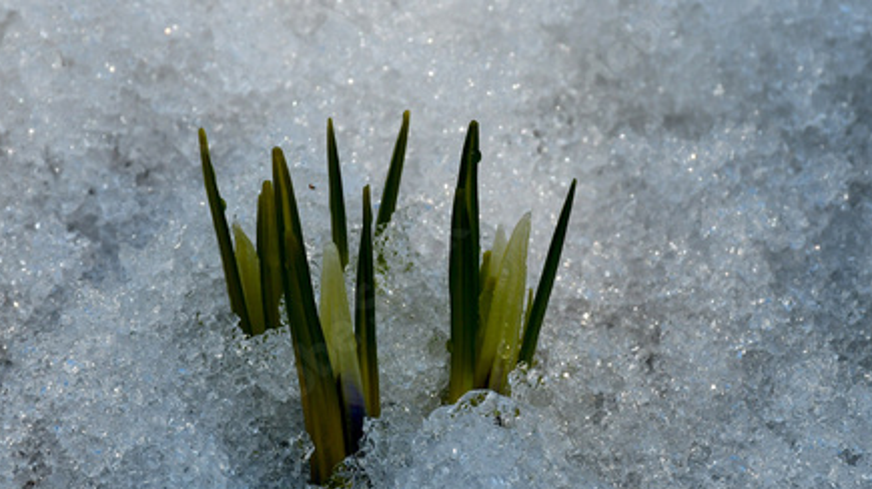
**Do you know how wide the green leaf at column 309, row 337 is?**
0.007 metres

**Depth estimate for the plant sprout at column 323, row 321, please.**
0.314 metres

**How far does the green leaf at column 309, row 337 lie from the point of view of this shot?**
0.309 metres

